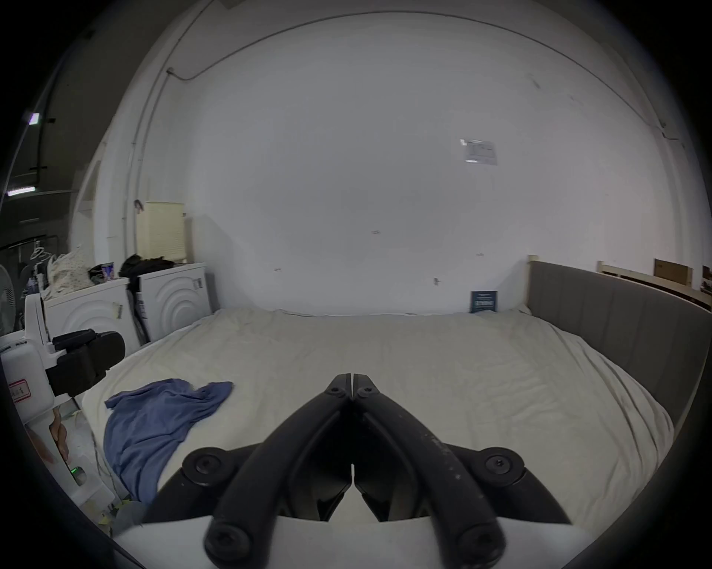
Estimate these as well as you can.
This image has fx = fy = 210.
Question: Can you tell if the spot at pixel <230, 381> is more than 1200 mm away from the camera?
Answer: No.

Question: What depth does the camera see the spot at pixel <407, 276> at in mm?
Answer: I'd say 1178 mm.

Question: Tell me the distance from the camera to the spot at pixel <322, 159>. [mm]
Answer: 1127 mm from the camera.

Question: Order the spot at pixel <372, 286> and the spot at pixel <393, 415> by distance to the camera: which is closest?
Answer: The spot at pixel <393, 415> is closest.

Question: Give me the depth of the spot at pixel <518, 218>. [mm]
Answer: It's about 992 mm away.

